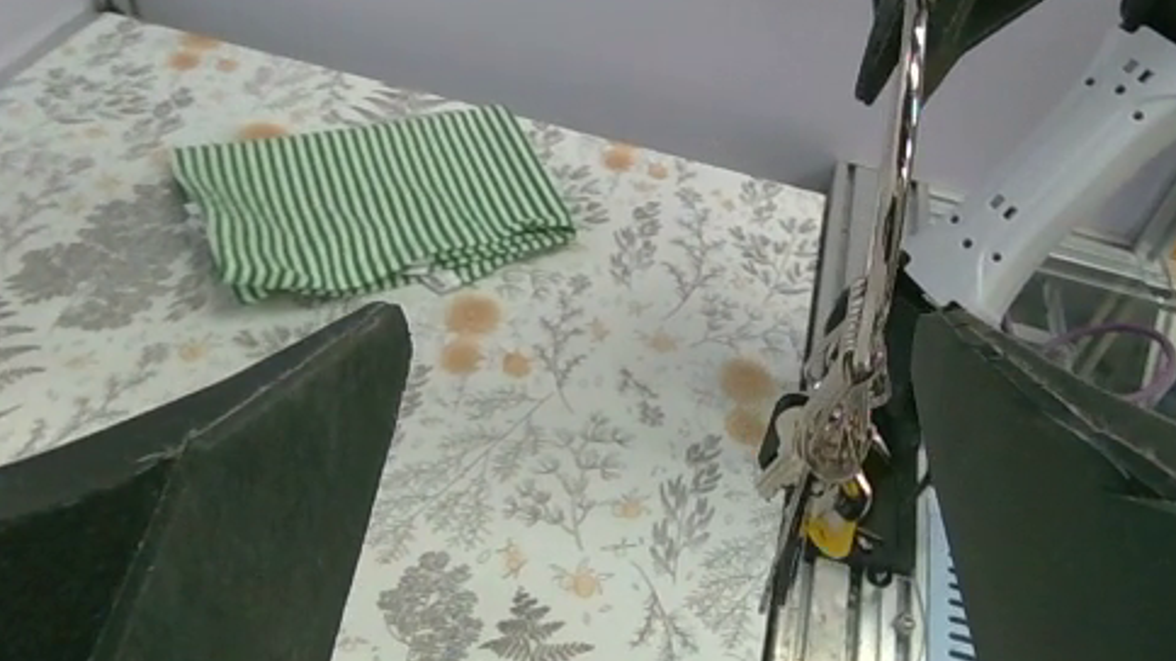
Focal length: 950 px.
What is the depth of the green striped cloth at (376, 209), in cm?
70.8
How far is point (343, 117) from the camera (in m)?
0.833
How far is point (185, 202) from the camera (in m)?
0.723
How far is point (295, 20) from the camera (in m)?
0.918
